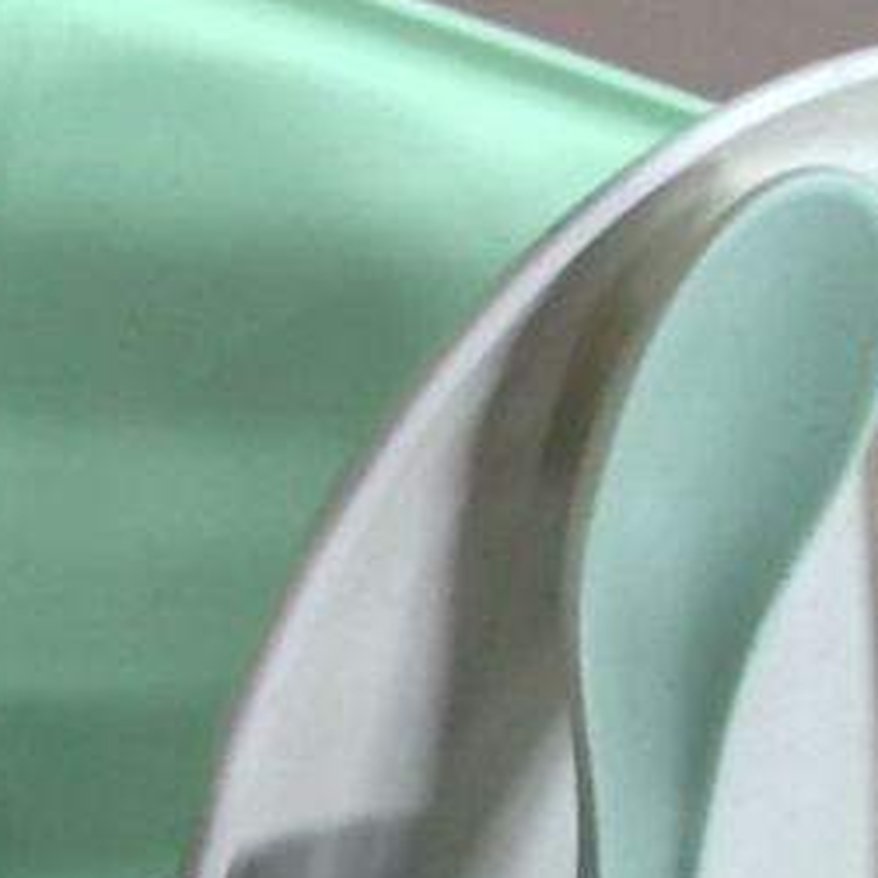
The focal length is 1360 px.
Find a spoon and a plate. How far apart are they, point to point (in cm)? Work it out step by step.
Spoon: at (750, 397), depth: about 14.5 cm
Plate: at (383, 834), depth: about 14.5 cm
Difference across the image: about 6.1 cm
Depth difference = 14.5 - 14.5 = 0.0 cm
Straight-line distance = sqrt(difference across the image^2 + depth difference^2) = sqrt(6.1^2 + 0.0^2) = 6.1 cm
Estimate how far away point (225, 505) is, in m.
0.23
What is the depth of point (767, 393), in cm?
14.6
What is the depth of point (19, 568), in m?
0.21
